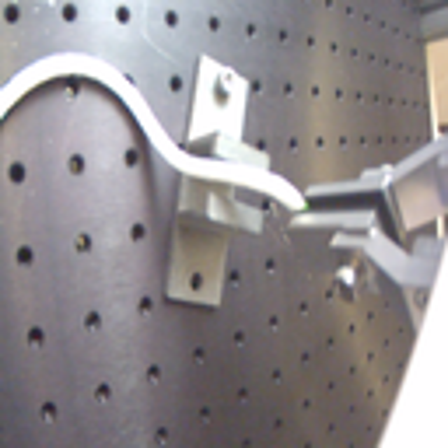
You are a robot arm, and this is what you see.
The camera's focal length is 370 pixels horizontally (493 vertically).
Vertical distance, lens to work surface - 0.149 m
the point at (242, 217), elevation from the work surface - 0.029 m
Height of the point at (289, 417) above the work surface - 0.000 m
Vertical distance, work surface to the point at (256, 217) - 0.029 m
